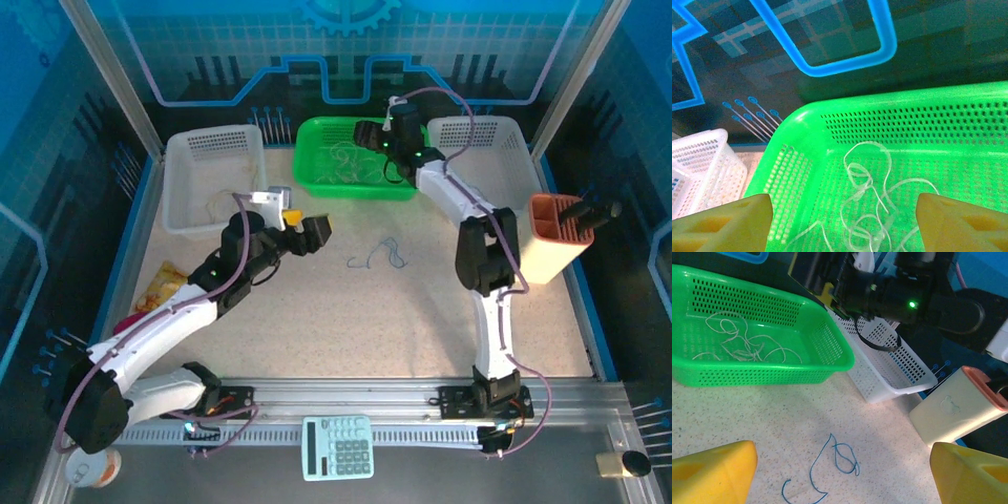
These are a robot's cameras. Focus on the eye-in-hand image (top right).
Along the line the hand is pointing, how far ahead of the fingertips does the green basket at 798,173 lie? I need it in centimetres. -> Looks like 20 centimetres.
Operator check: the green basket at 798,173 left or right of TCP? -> Left, no doubt.
